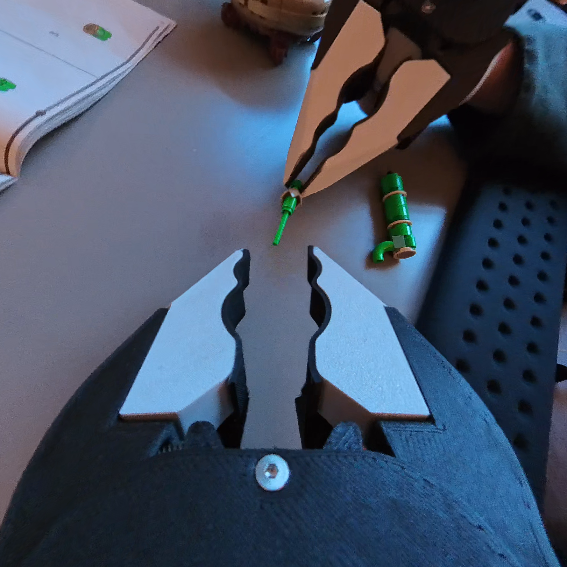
distance from camera to the spot at pixel 269,122 in meters? Answer in a sentence. The spot at pixel 269,122 lies at roughly 0.233 m from the camera.
distance from camera to the spot at pixel 260,119 in meters? Answer in a sentence. The spot at pixel 260,119 lies at roughly 0.232 m from the camera.
distance from camera to the spot at pixel 72,151 in meters? Answer in a sentence. The spot at pixel 72,151 lies at roughly 0.182 m from the camera.
distance from camera to the spot at pixel 230,353 in meters? Answer in a sentence. The spot at pixel 230,353 lies at roughly 0.078 m from the camera.
distance from camera to the spot at pixel 245,429 in meters? Answer in a sentence. The spot at pixel 245,429 lies at roughly 0.158 m from the camera.
distance from camera to the spot at pixel 510,440 in meters? Answer in a sentence. The spot at pixel 510,440 lies at roughly 0.172 m from the camera.
Camera-to-spot at pixel 94,398 range in meters? Answer in a sentence. The camera's distance to the spot at pixel 94,398 comes out to 0.067 m.
Please estimate how far the spot at pixel 245,429 lies from the spot at pixel 269,122. I need it in meters. Answer in a sentence. The actual distance between the spot at pixel 245,429 and the spot at pixel 269,122 is close to 0.229 m.
